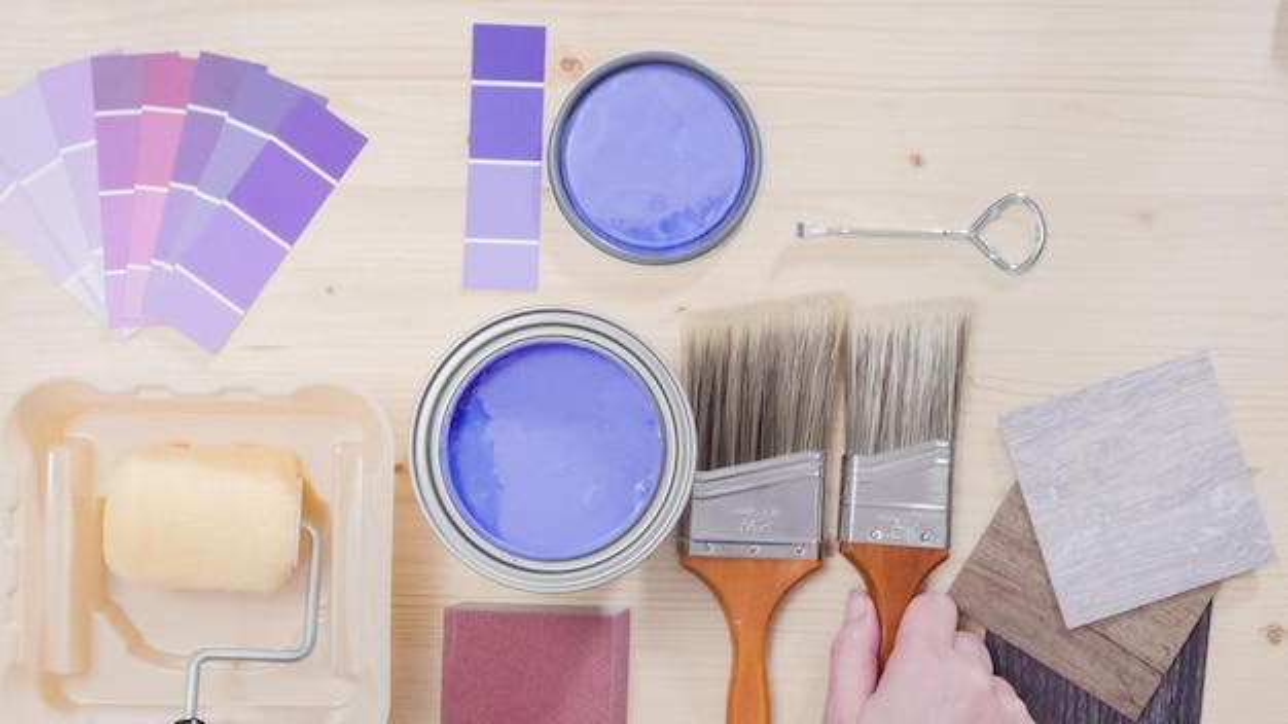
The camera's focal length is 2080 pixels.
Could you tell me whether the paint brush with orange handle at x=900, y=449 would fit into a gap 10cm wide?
yes
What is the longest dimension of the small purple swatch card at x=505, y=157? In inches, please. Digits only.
4.5
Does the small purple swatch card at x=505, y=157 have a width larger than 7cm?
no
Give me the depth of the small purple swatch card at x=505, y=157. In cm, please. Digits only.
89.9
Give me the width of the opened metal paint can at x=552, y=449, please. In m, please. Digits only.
0.114
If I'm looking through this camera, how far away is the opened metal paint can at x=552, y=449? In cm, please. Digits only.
83.9
